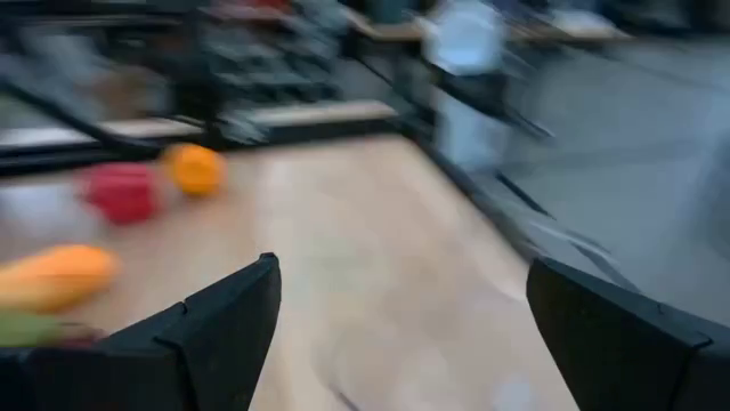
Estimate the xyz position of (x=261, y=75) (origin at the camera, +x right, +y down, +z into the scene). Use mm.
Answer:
(-599, -739, 2080)

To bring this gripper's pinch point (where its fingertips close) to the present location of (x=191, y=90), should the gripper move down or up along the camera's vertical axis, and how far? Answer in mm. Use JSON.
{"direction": "up", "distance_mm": 202}

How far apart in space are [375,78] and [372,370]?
3.478 m

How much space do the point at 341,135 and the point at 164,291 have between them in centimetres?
42.3

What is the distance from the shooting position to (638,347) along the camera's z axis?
0.066 meters

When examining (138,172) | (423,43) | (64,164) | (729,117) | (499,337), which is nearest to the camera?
(499,337)

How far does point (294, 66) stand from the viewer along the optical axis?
6.877ft

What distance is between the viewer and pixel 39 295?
1.120 feet

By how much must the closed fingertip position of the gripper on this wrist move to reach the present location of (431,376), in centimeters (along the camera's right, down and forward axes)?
(4.7, 13.4, 21.8)

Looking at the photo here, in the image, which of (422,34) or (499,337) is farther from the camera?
(422,34)

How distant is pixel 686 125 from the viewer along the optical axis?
3.057 m

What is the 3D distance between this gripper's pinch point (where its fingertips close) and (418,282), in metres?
0.321

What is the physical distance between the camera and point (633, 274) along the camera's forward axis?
1.614 meters

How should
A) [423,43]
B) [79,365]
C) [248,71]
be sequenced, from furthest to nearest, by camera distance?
[423,43], [248,71], [79,365]

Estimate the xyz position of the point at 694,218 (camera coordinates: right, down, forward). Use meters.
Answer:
(1.777, 0.068, 1.974)

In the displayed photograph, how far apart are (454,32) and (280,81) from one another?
1.020 m

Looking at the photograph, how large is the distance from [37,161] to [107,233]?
240 millimetres

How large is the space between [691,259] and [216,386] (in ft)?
7.418

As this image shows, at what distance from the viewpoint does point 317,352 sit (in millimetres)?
342

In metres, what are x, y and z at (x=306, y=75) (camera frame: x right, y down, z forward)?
(-0.357, -0.760, 2.142)

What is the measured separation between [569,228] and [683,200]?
2.843 ft

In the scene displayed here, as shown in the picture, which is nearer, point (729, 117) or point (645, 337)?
point (645, 337)

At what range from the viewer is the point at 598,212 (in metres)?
1.989

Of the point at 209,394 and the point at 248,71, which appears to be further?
the point at 248,71

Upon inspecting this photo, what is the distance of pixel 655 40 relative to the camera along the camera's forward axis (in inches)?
186.73

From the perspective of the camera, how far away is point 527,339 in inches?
14.21

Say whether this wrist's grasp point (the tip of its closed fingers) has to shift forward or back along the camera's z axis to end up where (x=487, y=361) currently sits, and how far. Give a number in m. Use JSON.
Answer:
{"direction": "forward", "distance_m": 0.231}
